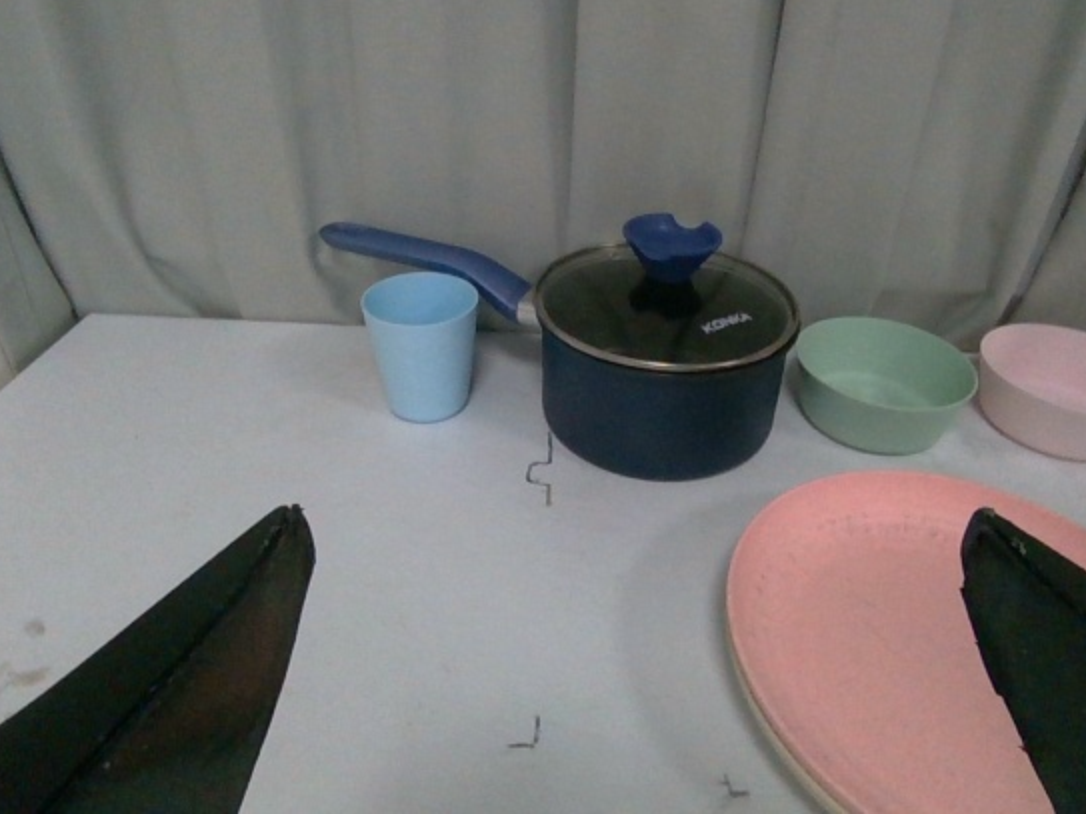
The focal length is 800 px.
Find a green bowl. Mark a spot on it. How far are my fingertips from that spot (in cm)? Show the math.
Where the fingertips would meet: pixel (618, 514), depth ≈ 10.2 cm
Green bowl: pixel (883, 385), depth ≈ 59.3 cm
Forward = object depth − fingertip depth = 59.3 − 10.2 = 49.1 cm
Right of the fingertips ≈ 24.0 cm
Down from the fingertips ≈ 0.8 cm
Straight-line distance = √(forward² + right² + down²) = √(49.1² + 24.0² + 0.8²) = 54.7 cm
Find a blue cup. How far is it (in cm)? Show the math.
Position in the image: (435, 385)
Edges: (420, 273), (420, 421)
Size in pixels = 421 − 273 = 148 px
True size ≈ 10.2 cm
Depth = focal length × true size ÷ size in pixels = 800 × 10.2 ÷ 148 = 55.1 cm
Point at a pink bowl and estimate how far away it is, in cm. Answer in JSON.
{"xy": [1053, 369], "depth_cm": 59.5}
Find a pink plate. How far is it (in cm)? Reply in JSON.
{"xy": [853, 639], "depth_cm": 38.8}
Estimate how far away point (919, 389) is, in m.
0.576
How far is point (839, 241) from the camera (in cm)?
57.5
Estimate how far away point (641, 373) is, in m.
0.457
